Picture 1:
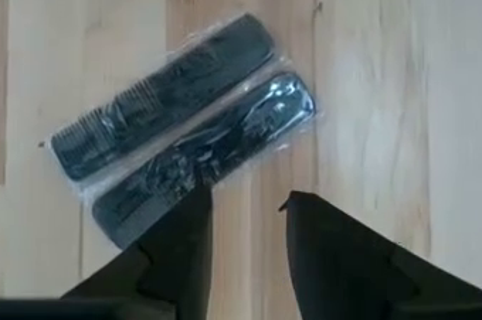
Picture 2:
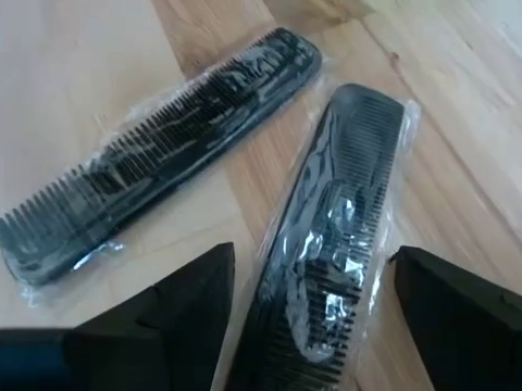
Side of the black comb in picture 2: left.
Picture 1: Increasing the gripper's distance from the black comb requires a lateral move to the right.
